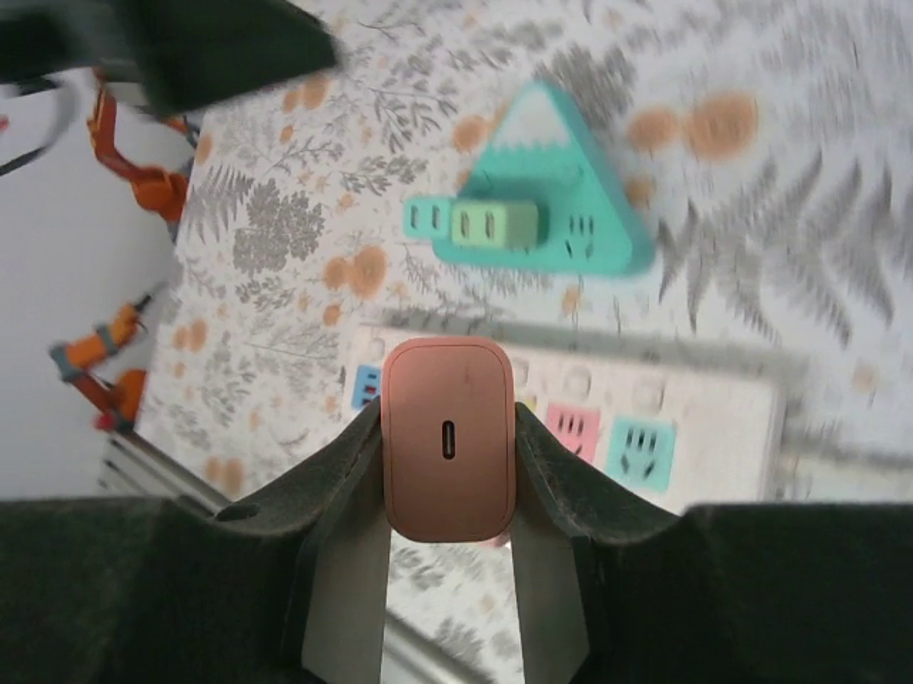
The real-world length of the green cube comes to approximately 5.1 centimetres.
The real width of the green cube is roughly 2.5 centimetres.
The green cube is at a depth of 32.0 centimetres.
